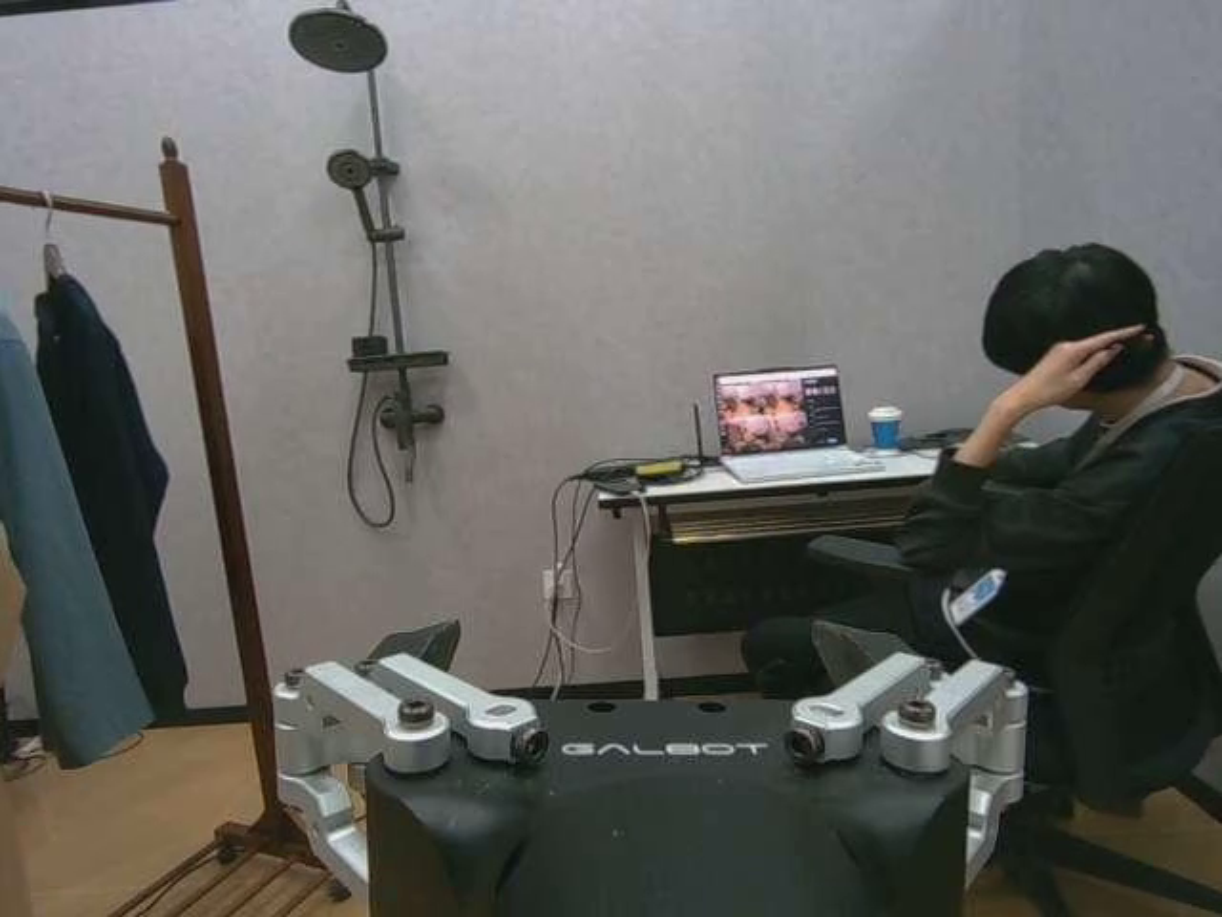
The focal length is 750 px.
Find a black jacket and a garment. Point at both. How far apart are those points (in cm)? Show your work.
Black jacket: pixel (1041, 514), depth ≈ 98.2 cm
Garment: pixel (121, 476), depth ≈ 107.2 cm
Gap across the image ≈ 127.6 cm
Depth gap = 107.2 - 98.2 = 9.0 cm
Total distance = √(gap across the image² + depth gap²) = √(127.6² + 9.0²) = 127.9 cm
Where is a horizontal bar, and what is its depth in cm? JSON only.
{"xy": [69, 209], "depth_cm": 120.6}
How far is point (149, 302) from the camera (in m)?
2.224
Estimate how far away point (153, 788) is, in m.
2.044
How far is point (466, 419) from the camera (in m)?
2.235
